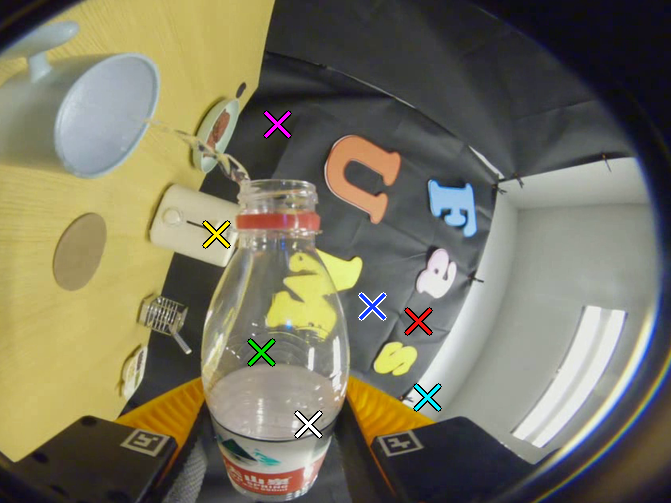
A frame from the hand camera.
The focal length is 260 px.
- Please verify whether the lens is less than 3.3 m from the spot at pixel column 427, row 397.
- Yes
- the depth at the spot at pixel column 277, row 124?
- About 0.782 m
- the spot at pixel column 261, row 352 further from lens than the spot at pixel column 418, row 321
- No
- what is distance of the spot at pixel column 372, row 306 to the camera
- About 1.058 m
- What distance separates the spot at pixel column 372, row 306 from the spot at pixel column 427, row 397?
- About 1.194 m
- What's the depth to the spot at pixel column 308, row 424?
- About 0.081 m
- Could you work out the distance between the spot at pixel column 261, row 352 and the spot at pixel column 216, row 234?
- About 0.391 m
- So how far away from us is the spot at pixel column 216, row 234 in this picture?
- About 0.420 m
